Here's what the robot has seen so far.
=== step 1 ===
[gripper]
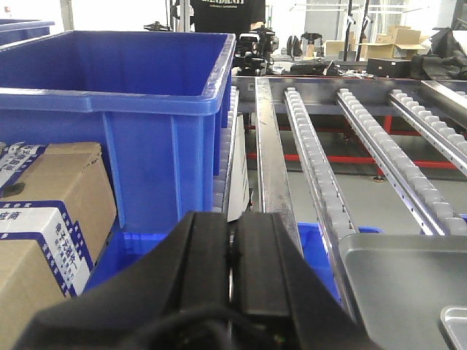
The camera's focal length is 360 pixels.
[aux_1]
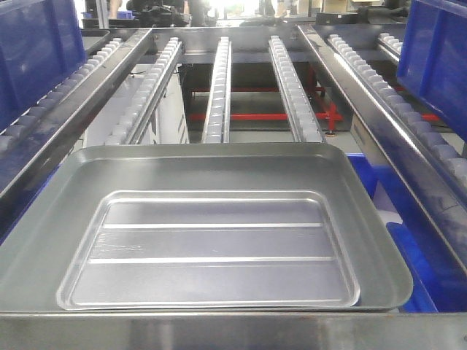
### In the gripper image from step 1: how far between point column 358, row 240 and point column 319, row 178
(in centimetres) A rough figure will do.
The distance is about 14 cm.

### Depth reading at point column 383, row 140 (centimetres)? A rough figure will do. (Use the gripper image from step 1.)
It's 72 cm away.

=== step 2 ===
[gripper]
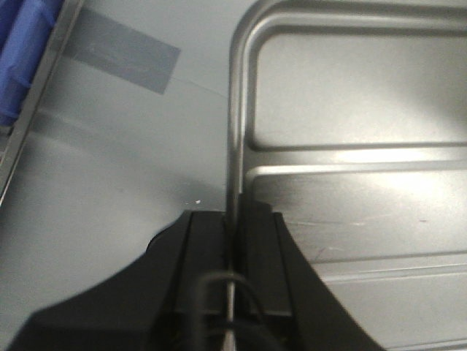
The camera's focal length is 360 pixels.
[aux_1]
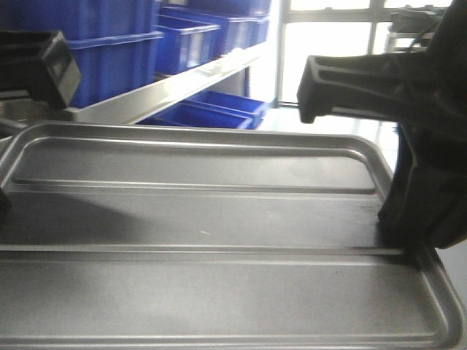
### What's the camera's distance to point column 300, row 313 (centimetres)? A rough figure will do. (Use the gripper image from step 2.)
6 cm from the camera.

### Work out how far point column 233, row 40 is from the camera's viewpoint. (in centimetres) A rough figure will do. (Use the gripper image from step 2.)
It's 12 cm away.

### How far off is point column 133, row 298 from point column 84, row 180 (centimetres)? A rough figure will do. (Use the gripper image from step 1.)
The distance is about 28 cm.

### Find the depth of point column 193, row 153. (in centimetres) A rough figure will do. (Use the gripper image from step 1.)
Approximately 36 cm.

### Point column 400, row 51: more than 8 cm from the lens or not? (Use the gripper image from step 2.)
yes

